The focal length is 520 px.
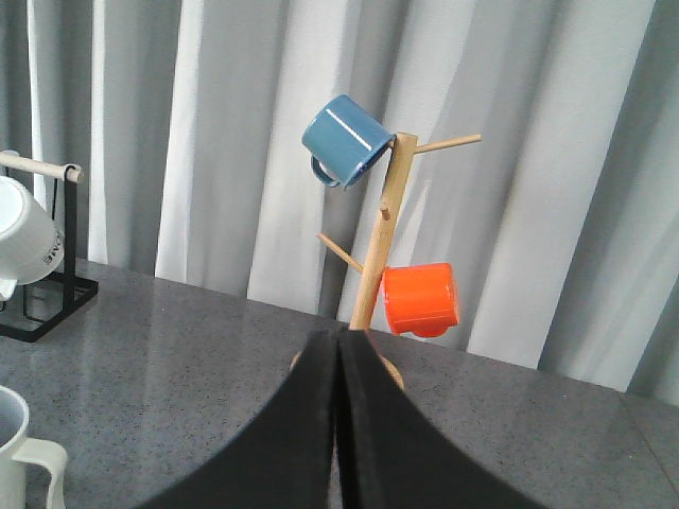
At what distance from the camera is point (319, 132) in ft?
1.608

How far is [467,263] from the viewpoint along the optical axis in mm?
692

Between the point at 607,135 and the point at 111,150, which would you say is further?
the point at 111,150

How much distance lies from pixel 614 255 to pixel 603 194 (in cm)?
7.6

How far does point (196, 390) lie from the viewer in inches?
21.00

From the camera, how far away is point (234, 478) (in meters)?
0.062

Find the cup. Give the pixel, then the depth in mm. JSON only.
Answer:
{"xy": [16, 457], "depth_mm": 322}

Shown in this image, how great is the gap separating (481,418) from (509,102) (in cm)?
36.4

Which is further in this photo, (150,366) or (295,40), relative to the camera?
(295,40)

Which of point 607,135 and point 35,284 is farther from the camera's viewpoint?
point 35,284

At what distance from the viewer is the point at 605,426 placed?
2.016 feet

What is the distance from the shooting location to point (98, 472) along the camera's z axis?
0.421 meters

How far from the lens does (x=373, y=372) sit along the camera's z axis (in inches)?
3.56

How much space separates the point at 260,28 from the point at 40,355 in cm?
44.1

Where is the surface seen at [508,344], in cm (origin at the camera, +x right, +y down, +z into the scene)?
(22.8, 13.4, 69.3)

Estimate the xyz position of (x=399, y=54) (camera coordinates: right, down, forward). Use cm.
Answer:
(7.3, -21.6, 60.4)

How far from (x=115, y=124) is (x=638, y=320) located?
2.321 feet

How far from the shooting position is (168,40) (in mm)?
659
